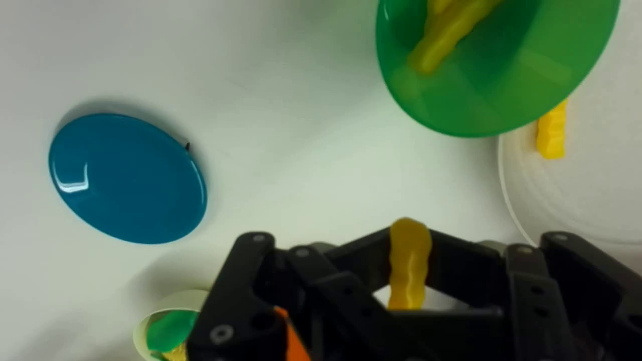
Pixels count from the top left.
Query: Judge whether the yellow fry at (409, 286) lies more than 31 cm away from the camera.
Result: no
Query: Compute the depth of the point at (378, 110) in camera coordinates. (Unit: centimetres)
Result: 21.7
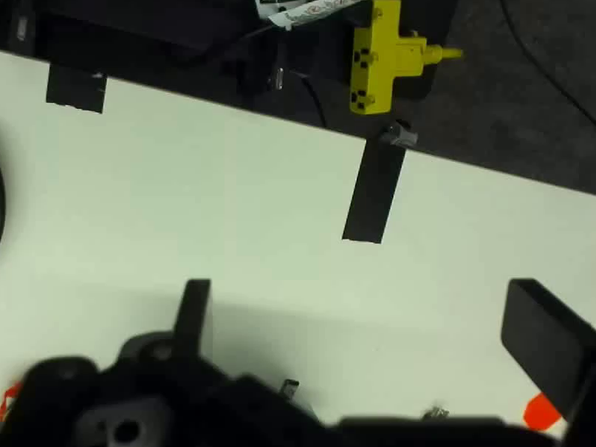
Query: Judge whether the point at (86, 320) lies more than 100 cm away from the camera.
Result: no
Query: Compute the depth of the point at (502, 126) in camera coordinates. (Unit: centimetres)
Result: 156.3
